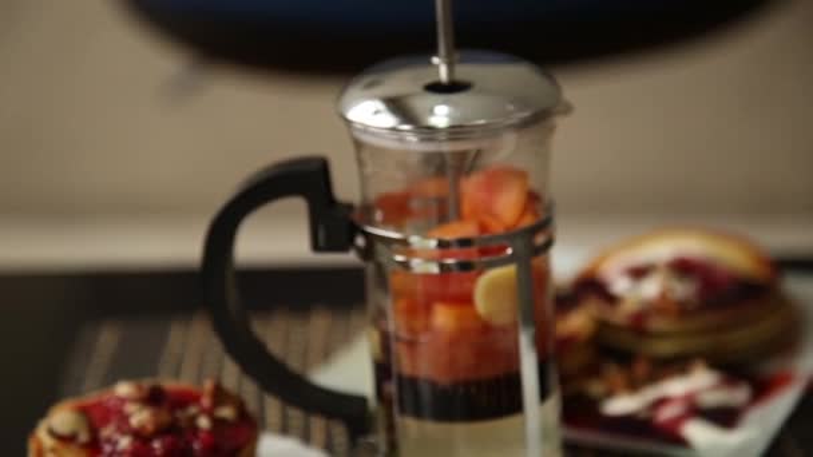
Q: What's the depth of the black plastic handle in this frame? Reply in plain English.
A: Its depth is about 92.0 cm.
Q: Give the depth of the surface at (129, 342) relative to the camera. Reply in plain English.
A: The surface at (129, 342) sits about 114.5 cm away.
Q: What's the spatial distance between the black plastic handle @ (229, 295) and the surface at (609, 46)? Reply in plain English.
A: Around 21.6 cm, point to point.
Q: Give the depth of the surface at (356, 235) relative to the camera. Reply in plain English.
A: The depth is 91.7 cm.
Q: Compute the depth of the surface at (609, 46) in camera coordinates. Reply in plain English.
A: Looks like 97.0 cm.
